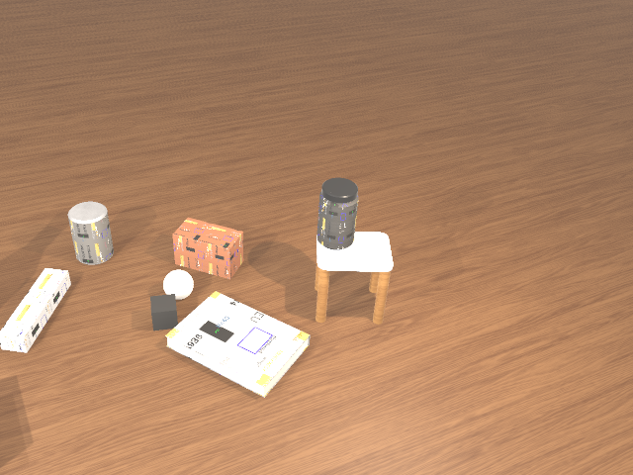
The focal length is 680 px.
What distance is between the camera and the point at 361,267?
3.912 ft

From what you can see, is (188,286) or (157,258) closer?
(188,286)

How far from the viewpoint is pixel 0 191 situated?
61.31 inches

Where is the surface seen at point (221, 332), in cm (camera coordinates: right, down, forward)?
(-16.9, 16.8, 120.0)

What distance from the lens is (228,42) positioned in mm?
2367

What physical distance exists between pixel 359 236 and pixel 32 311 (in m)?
0.605

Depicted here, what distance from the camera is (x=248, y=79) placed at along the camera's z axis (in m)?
2.125

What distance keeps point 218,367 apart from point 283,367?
111mm

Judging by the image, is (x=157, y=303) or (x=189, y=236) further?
(x=189, y=236)

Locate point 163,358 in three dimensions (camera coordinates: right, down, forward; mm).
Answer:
(-266, 211, 1177)

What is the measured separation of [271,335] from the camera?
47.19 inches

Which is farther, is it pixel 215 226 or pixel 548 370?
pixel 215 226

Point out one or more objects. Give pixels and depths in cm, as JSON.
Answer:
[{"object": "jar", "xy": [337, 213], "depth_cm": 117.3}, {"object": "can", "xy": [91, 233], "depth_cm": 131.7}, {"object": "book", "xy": [238, 342], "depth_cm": 118.1}, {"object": "box", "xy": [208, 247], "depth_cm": 132.5}]

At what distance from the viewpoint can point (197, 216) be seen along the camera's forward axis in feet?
4.994

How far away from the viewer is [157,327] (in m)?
1.226

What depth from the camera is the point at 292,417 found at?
109.3 centimetres

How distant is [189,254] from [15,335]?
35.4 centimetres

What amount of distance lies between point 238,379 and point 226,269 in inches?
10.76
